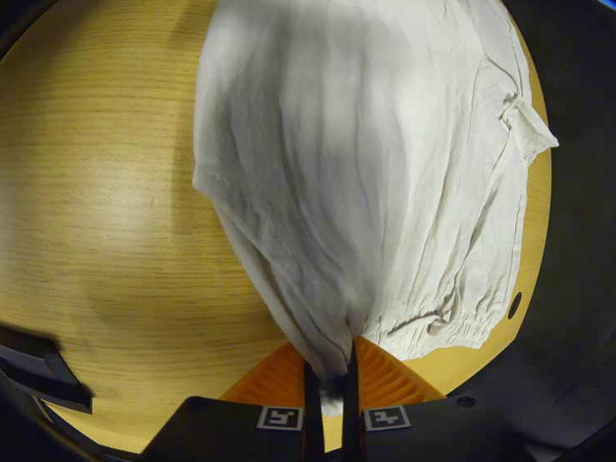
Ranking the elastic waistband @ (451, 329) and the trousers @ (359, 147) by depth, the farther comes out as the elastic waistband.
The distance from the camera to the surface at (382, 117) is 5.4 inches.
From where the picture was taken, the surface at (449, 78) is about 6.2 inches away.
